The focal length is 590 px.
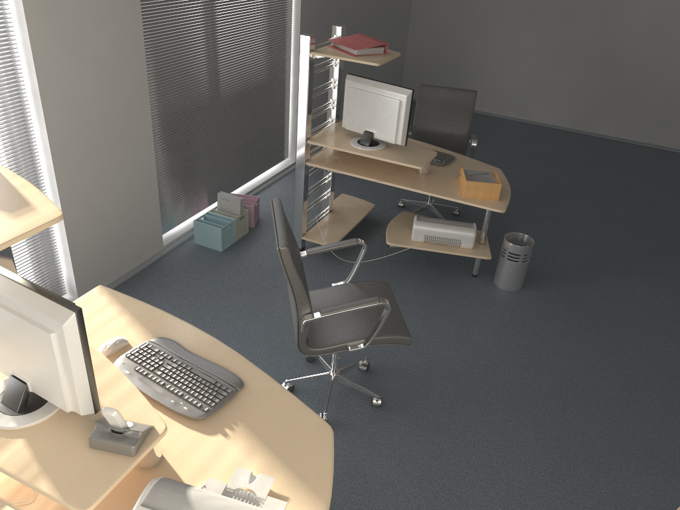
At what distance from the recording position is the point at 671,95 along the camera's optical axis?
274 inches

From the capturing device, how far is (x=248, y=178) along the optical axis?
17.4 ft

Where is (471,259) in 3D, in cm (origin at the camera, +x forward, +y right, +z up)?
(455, 101, -4)

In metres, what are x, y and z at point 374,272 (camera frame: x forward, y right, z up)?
(4.29, 0.25, -0.13)

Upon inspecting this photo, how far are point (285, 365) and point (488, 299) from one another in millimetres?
1564

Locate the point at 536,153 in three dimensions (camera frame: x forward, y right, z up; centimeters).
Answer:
(677, 226, 117)

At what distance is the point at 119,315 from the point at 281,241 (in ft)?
2.45

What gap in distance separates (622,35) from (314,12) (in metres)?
3.86

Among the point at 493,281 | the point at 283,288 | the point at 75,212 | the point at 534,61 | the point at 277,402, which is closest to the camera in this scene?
the point at 277,402

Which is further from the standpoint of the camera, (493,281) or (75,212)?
(493,281)

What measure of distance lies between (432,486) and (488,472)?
297 mm

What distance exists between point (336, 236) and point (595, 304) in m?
1.91

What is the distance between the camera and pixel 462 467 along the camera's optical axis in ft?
9.27

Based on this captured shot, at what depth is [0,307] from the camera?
5.42 feet

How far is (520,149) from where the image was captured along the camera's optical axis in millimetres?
6835

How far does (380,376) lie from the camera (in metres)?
3.34

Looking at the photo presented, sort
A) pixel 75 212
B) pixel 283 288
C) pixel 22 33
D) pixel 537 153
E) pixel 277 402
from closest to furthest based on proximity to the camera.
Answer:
pixel 277 402 → pixel 22 33 → pixel 75 212 → pixel 283 288 → pixel 537 153

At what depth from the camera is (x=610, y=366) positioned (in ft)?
11.7

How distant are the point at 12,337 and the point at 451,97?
4017 millimetres

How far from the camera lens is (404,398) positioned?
3204 millimetres

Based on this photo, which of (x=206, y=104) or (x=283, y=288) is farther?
(x=206, y=104)

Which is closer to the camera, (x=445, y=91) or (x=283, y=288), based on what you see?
(x=283, y=288)

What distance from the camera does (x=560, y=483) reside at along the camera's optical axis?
2.79 metres
